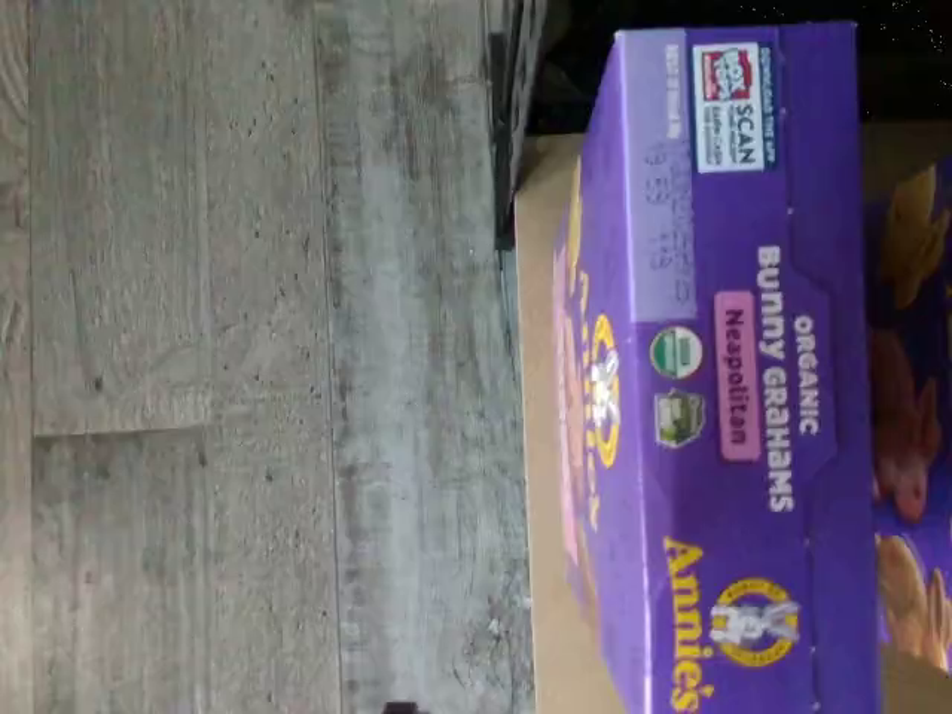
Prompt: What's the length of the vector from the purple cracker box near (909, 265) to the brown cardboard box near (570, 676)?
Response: ~0.205 metres

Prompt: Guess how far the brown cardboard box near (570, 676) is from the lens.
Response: ~0.362 metres

